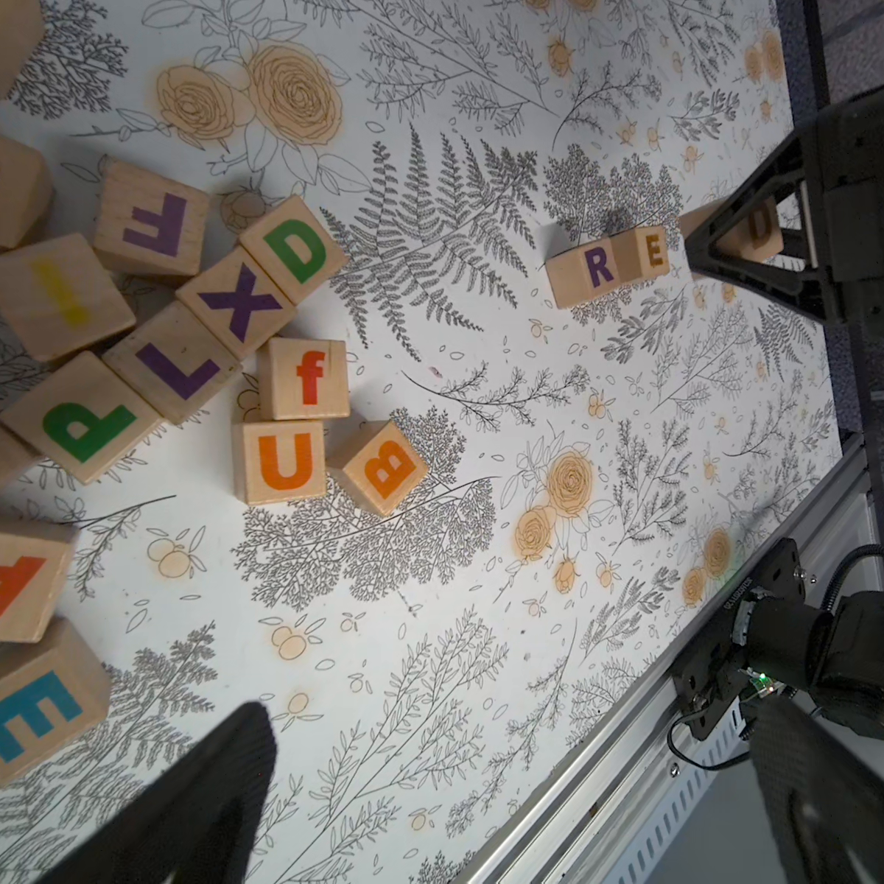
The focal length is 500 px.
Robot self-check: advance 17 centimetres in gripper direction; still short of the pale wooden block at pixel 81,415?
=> No
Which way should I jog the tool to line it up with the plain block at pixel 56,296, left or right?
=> Left
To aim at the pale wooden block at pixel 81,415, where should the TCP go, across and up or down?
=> 13.5 centimetres to the left, 2.4 centimetres up
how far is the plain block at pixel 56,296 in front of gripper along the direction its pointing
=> 9.3 centimetres
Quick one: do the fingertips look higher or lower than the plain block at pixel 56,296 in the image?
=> Lower
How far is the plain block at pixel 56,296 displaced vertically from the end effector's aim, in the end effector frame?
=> 5.6 centimetres up
